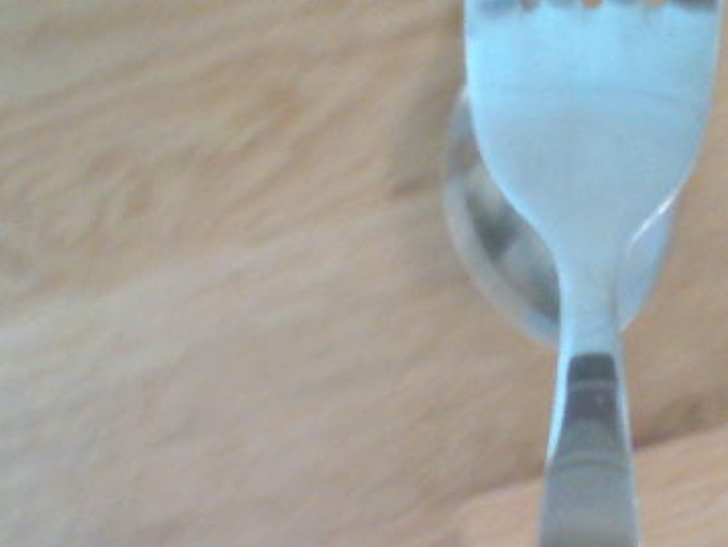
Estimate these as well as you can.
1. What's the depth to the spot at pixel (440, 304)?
That's 21.7 centimetres.
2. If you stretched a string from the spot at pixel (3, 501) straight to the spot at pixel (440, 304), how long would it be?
~8.7 centimetres
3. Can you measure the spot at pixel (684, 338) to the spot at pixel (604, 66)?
About 6.1 centimetres, straight-line.
